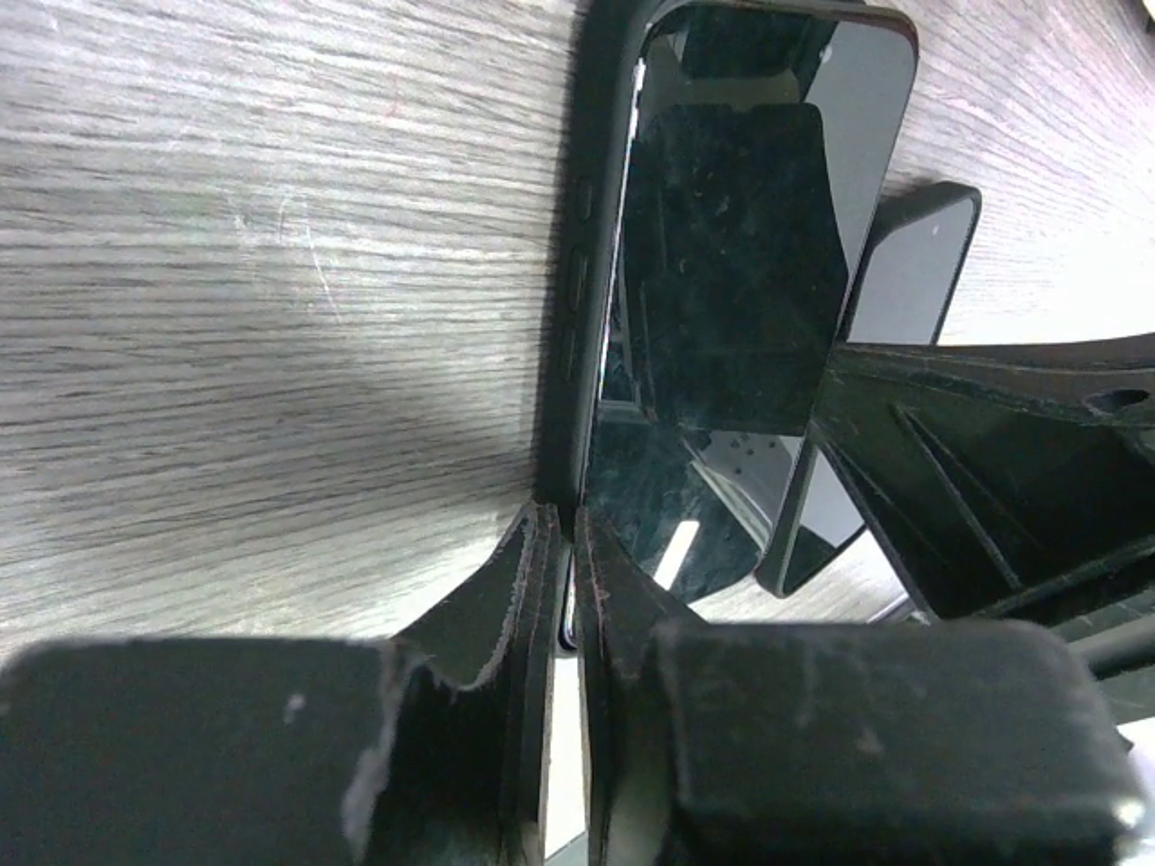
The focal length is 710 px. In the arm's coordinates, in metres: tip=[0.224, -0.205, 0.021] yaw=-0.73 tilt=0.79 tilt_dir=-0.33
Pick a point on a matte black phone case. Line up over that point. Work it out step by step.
Matte black phone case: at (915, 206)
Going straight down, the gripper lands at: (532, 501)
Offset right in the picture ≈ 0.138 m
Offset up in the picture ≈ 0.040 m
Picture right, in the arm's axes = (cos(yaw), sin(yaw)) = (cos(-0.73), sin(-0.73)) = (0.745, -0.667)
Picture up, in the arm's axes = (-sin(yaw), cos(yaw)) = (0.667, 0.745)
Move = offset right × picture right + offset up × picture up = 0.138 × (0.745, -0.667) + 0.040 × (0.667, 0.745) = (0.129, -0.062) m
Goal = tip + move = (0.224, -0.205) + (0.129, -0.062) = (0.353, -0.267) m
Distance to move = √(0.129² + (-0.062)²) = 0.143 m
Already lined up (within 0.02 m)? 0.143 ≥ 0.02, so no
